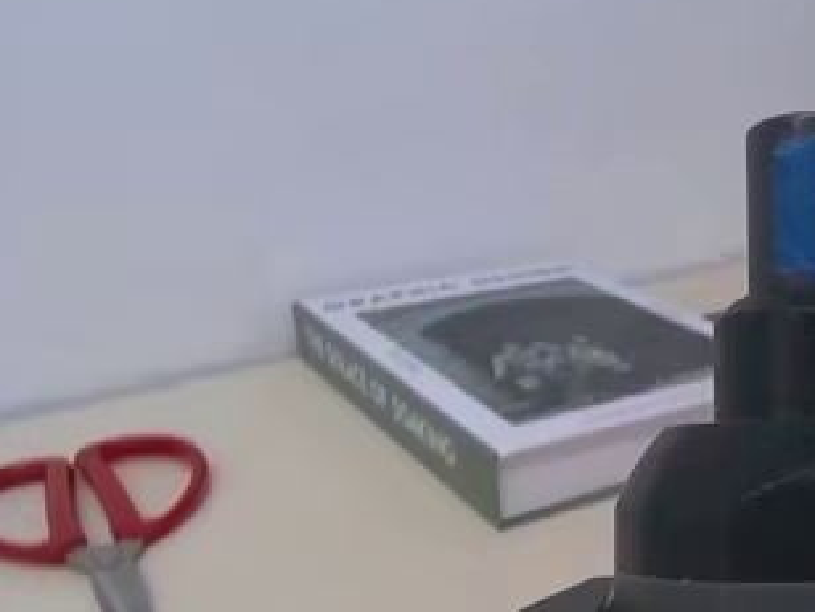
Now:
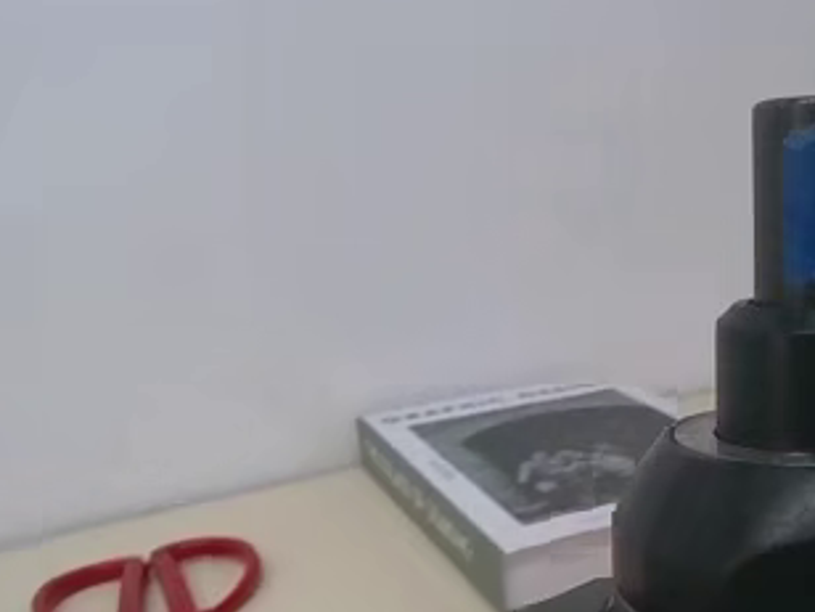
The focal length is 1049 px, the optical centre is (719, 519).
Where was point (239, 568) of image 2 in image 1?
[183, 469]
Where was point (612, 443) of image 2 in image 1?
[590, 336]
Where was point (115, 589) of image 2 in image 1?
[39, 494]
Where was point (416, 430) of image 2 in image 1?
[366, 318]
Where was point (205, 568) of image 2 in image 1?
[142, 470]
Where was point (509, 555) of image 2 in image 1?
[504, 458]
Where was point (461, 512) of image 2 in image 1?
[438, 411]
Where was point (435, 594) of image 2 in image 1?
[410, 501]
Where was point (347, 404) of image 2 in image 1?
[283, 286]
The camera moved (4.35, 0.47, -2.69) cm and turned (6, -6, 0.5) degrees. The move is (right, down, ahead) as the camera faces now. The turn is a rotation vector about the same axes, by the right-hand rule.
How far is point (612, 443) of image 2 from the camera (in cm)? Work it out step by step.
Match in image 1: (590, 336)
Lens distortion: small
Without the rotation = (590, 336) rotated by (-6, 6, -0.5) degrees = (700, 449)
Shift in x = 700 − 612 = 88 px
Pixels from centre = 700 − 719 = -19 px
Depth = (focal length × move right − pixels from centre × move ahead) / shift = (1049 × 4.35 − (-19) × (-2.69)) / 88 = (4563.15 − 51.11) / 88 = 4512.04 / 88 = 51.3 cm
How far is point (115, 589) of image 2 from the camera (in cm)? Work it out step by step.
Match in image 1: (39, 494)
Lens distortion: too large to triangulate
Estimated depth ≈ 45.6 cm
